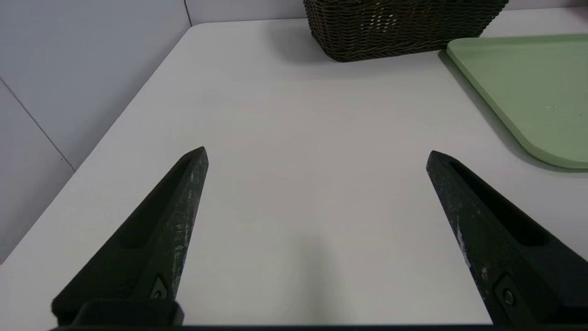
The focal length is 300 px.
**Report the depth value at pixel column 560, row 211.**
Roughly 22.2 cm.

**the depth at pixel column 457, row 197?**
Roughly 10.0 cm.

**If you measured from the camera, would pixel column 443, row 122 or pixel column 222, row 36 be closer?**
Pixel column 443, row 122.

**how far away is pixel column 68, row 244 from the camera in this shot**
Roughly 22.4 cm.

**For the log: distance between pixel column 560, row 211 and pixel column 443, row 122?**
Roughly 12.8 cm.

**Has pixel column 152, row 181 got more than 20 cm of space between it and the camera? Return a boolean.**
True

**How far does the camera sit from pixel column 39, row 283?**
Roughly 20.2 cm.

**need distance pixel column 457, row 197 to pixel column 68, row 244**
Roughly 26.4 cm.

